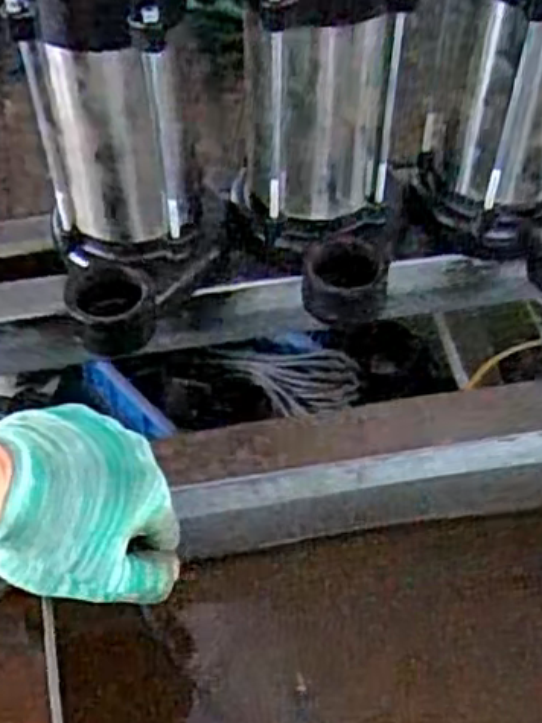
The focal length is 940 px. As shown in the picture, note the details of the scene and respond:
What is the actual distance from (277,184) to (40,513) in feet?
0.930

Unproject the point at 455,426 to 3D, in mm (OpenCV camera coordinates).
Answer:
(119, 43, 603)

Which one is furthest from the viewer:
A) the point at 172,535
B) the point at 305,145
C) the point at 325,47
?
the point at 305,145

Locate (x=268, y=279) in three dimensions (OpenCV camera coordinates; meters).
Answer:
(-0.002, -0.055, 0.669)

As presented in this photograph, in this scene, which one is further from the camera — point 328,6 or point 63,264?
point 63,264

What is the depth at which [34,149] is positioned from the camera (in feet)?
2.531

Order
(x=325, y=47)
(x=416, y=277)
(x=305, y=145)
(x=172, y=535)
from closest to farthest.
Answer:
1. (x=172, y=535)
2. (x=325, y=47)
3. (x=305, y=145)
4. (x=416, y=277)

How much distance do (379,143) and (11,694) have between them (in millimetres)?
405

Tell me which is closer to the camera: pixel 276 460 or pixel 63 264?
pixel 276 460

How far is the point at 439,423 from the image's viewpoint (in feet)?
1.981

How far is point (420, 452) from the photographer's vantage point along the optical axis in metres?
0.593

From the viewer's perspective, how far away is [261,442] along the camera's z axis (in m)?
0.593

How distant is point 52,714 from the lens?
1.502 feet

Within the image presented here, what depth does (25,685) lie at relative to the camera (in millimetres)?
472

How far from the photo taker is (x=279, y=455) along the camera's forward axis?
591 mm

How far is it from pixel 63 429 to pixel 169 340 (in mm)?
202

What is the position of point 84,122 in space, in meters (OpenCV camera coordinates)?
(-0.110, -0.137, 0.582)

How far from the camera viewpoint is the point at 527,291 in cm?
72.9

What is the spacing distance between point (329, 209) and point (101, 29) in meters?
0.188

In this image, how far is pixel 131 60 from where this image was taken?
549mm

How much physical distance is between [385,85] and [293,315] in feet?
0.568

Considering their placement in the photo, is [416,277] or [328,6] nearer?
[328,6]

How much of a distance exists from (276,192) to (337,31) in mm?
113
